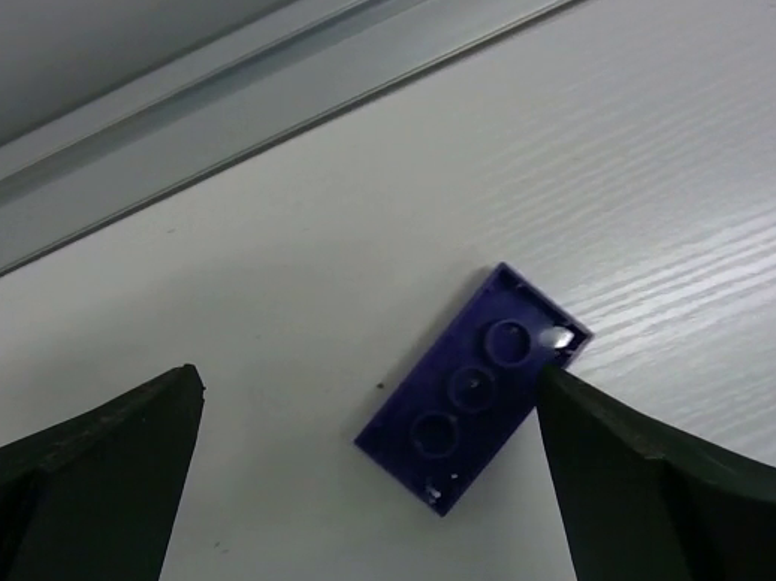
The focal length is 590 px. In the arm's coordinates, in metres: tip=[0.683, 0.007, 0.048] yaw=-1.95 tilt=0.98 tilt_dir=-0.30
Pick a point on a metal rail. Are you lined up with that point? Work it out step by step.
Metal rail: at (208, 117)
Spot straight below the gripper: (379, 382)
Gap right in the image ≈ -0.055 m
Gap up in the image ≈ 0.085 m
Image right, in the arm's axes = (cos(yaw), sin(yaw)) = (cos(-1.95), sin(-1.95)) = (-0.370, -0.929)
Image up, in the arm's axes = (-sin(yaw), cos(yaw)) = (0.929, -0.370)
Move = gap right × image right + gap up × image up = -0.055 × (-0.370, -0.929) + 0.085 × (0.929, -0.370) = (0.099, 0.020) m
Goal = tip + move = (0.683, 0.007) + (0.099, 0.020) = (0.782, 0.027) m
Length of the move = √(0.099² + 0.020²) = 0.101 m
Lined up (within 0.02 m)? 0.101 ≥ 0.02, so no
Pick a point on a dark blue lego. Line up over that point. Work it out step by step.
Dark blue lego: at (474, 389)
Spot straight below the gripper: (379, 382)
Gap right in the image ≈ 0.028 m
Gap up in the image ≈ -0.002 m
Image right, in the arm's axes = (cos(yaw), sin(yaw)) = (cos(-1.95), sin(-1.95)) = (-0.370, -0.929)
Image up, in the arm's axes = (-sin(yaw), cos(yaw)) = (0.929, -0.370)
Move = gap right × image right + gap up × image up = 0.028 × (-0.370, -0.929) + (-0.002) × (0.929, -0.370) = (-0.012, -0.025) m
Goal = tip + move = (0.683, 0.007) + (-0.012, -0.025) = (0.671, -0.018) m
Length of the move = √((-0.012)² + (-0.025)²) = 0.028 m
Lined up before moving (within 0.02 m)? 0.028 ≥ 0.02, so no
